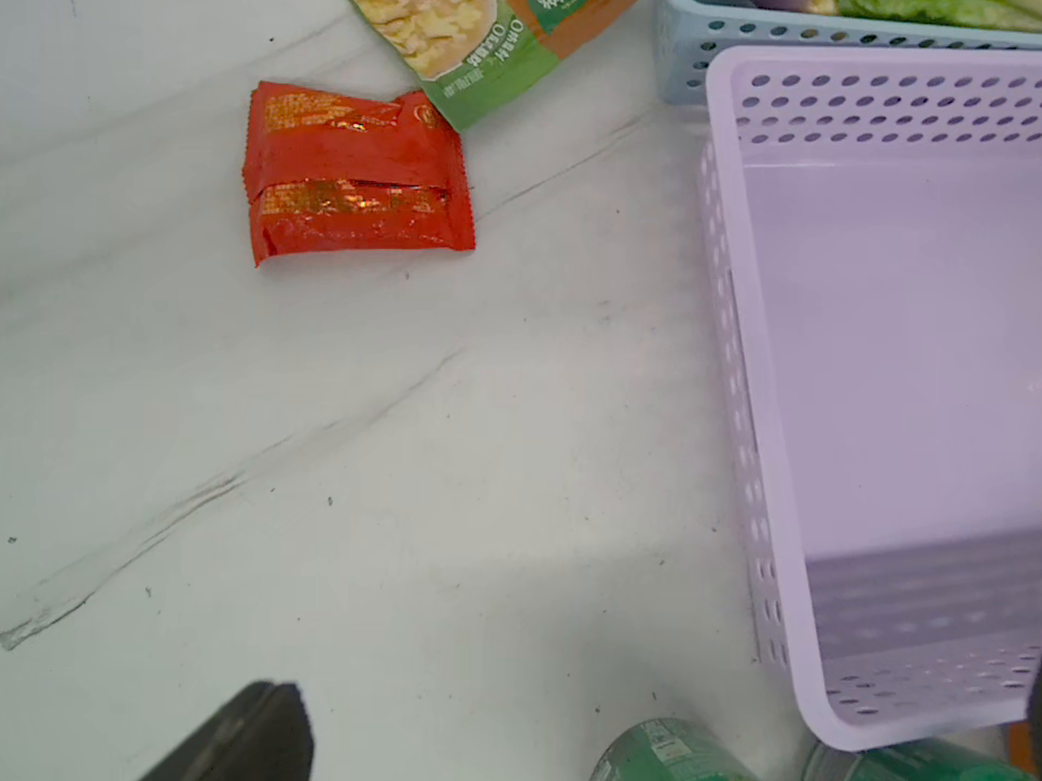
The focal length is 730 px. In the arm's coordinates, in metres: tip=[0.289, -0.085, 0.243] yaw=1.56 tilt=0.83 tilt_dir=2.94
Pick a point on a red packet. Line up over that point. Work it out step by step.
Red packet: pixel (357, 170)
Where the gripper would land: (514, 616)
Offset right in the picture ≈ -0.078 m
Offset up in the picture ≈ 0.174 m
Picture right, in the arm's axes = (cos(yaw), sin(yaw)) = (cos(1.56), sin(1.56)) = (0.011, 1.000)
Picture up, in the arm's axes = (-sin(yaw), cos(yaw)) = (-1.000, 0.011)
Move = offset right × picture right + offset up × picture up = -0.078 × (0.011, 1.000) + 0.174 × (-1.000, 0.011) = (-0.175, -0.076) m
New position = tip + move = (0.289, -0.085) + (-0.175, -0.076) = (0.114, -0.161) m
Length of the move = √((-0.175)² + (-0.076)²) = 0.191 m
Already lined up (within 0.02 m)? 0.191 ≥ 0.02, so no
